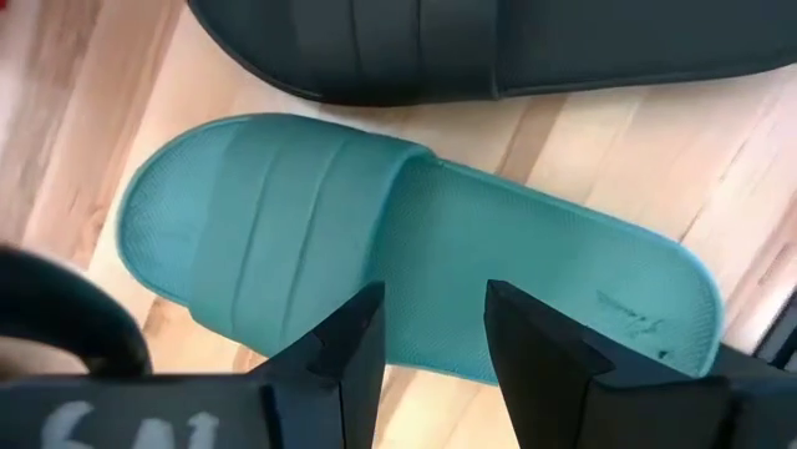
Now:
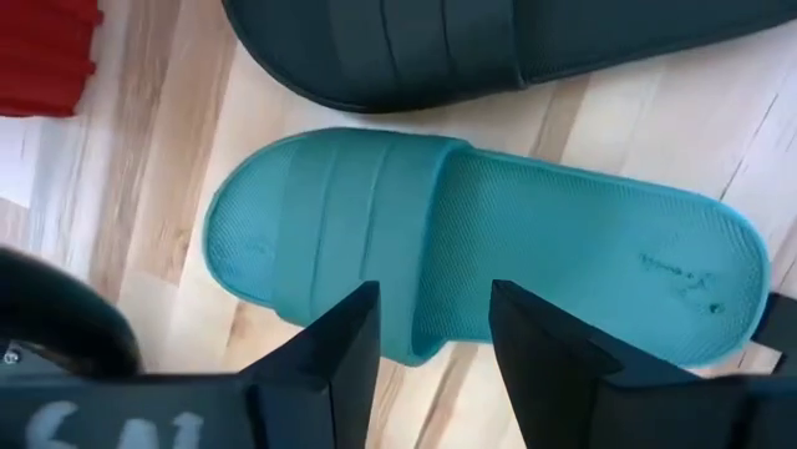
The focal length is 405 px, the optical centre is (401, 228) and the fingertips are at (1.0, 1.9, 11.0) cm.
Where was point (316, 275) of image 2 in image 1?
[243, 275]
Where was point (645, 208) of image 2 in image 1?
[607, 244]
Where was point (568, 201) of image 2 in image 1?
[529, 227]
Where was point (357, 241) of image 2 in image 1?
[294, 243]
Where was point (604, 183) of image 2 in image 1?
[568, 212]
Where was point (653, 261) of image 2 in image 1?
[609, 299]
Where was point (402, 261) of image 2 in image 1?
[344, 270]
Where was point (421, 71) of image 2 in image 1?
[386, 65]
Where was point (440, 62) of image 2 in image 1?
[408, 58]
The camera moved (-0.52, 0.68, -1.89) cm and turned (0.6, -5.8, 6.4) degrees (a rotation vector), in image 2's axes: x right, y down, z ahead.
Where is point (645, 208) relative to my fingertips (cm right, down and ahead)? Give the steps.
In image 1: (607, 244)
Lens distortion: small
Corrected for the turn = (607, 244) rotated by (-0.6, 5.8, -6.4) degrees = (662, 222)
Disparity in x = 662 − 645 = 17 px
Pixels from centre = 662 − 401 = 261 px
Depth = (focal length × move right − pixels from centre × move ahead) ÷ disparity = (405 × (-0.52) − 261 × (-1.89)) ÷ 17 = (-210.6 − (-493.29)) ÷ 17 = 282.69 ÷ 17 = 16.6 cm
Right of the camera = (x − centre x) × depth ÷ focal length = (645 − 401) × 16.6 ÷ 405 = 10.0 cm
Down from the camera = (y − centre y) × depth ÷ focal length = (208 − 228) × 16.6 ÷ 405 = -0.8 cm
From the fingertips = (right, down, depth) − fingertips = (10.0, -0.8, 16.6) − (1.0, 1.9, 11.0) = (9.0, -2.7, 5.6) cm
If I closed now, would that point be between the fingertips? no
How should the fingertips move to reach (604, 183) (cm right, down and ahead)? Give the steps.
In image 1: (568, 212)
Lens distortion: small, but there's too little parallax to triangulate reliably
Depth by eye ≈ 17.3 cm
Right of the camera = (x − centre x) × depth ÷ focal length = (604 − 401) × 17.3 ÷ 405 = 8.7 cm
Down from the camera = (y − centre y) × depth ÷ focal length = (183 − 228) × 17.3 ÷ 405 = -1.9 cm
From the fingertips = (right, down, depth) − fingertips = (8.7, -1.9, 17.3) − (1.0, 1.9, 11.0) = (7.7, -3.8, 6.3) cm
If I closed now, would that point be between the fingertips? no
